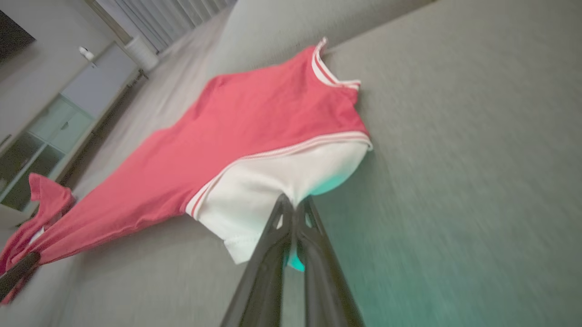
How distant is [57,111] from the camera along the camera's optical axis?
1755mm

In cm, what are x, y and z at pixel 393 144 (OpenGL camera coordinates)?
(7.7, 2.8, -16.7)

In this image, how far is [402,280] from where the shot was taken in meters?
0.122

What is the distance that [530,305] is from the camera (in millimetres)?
96

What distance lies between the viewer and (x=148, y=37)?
11.041 ft

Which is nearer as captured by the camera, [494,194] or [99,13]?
[494,194]

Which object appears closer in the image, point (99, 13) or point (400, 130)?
point (400, 130)

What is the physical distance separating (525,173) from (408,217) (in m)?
0.067

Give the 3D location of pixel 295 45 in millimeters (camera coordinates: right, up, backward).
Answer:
(10, 291, -475)

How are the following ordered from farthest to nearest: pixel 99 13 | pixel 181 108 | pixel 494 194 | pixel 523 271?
pixel 99 13 → pixel 181 108 → pixel 494 194 → pixel 523 271

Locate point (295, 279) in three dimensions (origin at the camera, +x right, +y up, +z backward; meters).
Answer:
(0.003, -0.064, -0.148)

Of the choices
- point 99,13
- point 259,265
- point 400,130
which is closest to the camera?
point 259,265

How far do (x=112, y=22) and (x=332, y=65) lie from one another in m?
3.779

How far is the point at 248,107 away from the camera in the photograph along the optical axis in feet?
0.860

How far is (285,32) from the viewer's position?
49.1 centimetres

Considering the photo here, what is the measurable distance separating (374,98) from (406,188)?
0.321 feet

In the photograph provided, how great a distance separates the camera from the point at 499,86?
156mm

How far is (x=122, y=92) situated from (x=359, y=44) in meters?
2.963

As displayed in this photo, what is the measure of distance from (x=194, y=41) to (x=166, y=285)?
332.1 cm

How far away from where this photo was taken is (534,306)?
0.311 feet

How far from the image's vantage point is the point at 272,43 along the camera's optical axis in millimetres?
500

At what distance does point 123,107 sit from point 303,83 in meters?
3.104

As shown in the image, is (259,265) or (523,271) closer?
(259,265)
